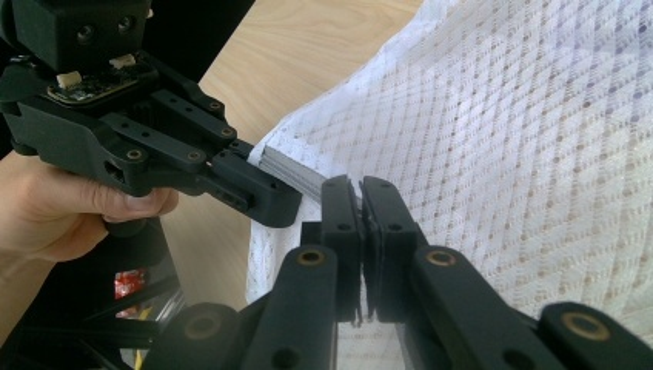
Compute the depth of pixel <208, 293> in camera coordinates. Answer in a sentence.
Pixel <208, 293> sits about 24.2 cm away.
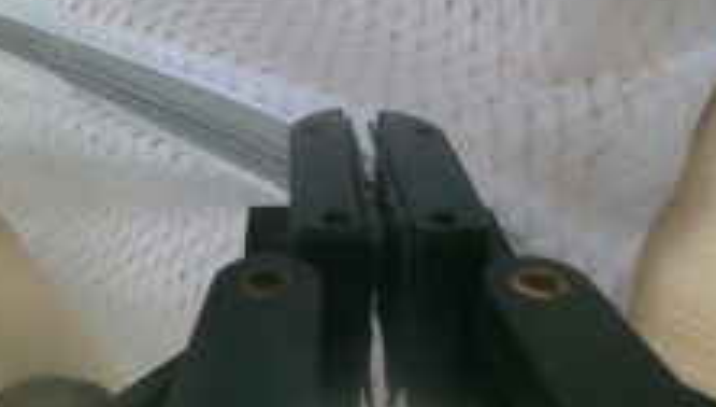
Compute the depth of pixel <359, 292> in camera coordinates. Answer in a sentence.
Pixel <359, 292> sits about 7.7 cm away.
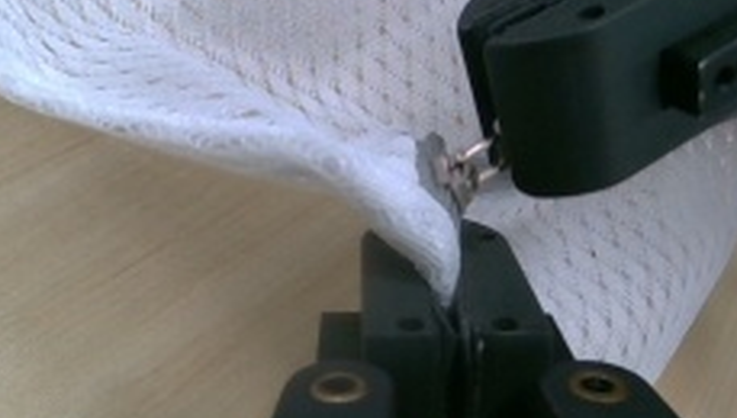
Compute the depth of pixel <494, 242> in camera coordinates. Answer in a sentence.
Pixel <494, 242> sits about 10.0 cm away.
